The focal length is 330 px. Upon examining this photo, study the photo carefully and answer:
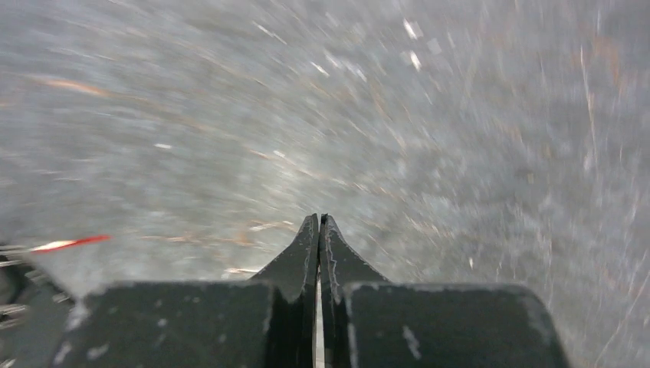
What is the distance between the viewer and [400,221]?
25.3cm

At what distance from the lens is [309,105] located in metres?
0.268

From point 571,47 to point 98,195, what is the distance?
40.2 centimetres

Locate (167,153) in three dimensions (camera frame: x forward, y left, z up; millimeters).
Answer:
(286, 135, 27)

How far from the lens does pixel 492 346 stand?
0.098 ft

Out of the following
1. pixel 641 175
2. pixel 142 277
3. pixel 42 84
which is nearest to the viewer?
pixel 641 175

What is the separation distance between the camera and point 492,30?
0.813 feet

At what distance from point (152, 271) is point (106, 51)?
0.667 feet

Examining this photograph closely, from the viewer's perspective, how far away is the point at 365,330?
3.1cm

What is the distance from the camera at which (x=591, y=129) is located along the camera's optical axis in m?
0.235

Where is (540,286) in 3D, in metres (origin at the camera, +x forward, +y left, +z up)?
(0.236, -0.156, -0.073)

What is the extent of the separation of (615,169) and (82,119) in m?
0.436

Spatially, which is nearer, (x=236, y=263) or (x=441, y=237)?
(x=441, y=237)

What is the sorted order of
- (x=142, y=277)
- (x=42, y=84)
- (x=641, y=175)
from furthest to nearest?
(x=42, y=84), (x=142, y=277), (x=641, y=175)

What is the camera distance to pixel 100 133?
0.298m

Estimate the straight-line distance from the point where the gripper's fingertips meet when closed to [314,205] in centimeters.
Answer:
11.5

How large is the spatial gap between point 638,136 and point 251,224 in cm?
29.0

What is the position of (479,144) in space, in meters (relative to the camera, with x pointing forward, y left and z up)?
(0.246, -0.116, 0.030)

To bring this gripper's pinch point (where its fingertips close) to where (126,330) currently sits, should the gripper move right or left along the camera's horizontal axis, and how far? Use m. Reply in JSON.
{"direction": "left", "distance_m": 0.017}

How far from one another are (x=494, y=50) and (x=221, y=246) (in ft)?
0.865

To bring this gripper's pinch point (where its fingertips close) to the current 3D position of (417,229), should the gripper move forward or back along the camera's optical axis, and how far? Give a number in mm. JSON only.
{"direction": "forward", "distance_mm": 101}

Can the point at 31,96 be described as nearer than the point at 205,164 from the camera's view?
No

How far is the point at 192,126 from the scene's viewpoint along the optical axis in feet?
0.931

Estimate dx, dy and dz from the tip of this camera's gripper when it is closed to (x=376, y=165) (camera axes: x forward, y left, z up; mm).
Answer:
(108, -43, 32)

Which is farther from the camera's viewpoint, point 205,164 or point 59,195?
point 59,195

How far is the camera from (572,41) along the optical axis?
9.40 inches

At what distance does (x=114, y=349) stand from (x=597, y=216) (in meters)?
0.294
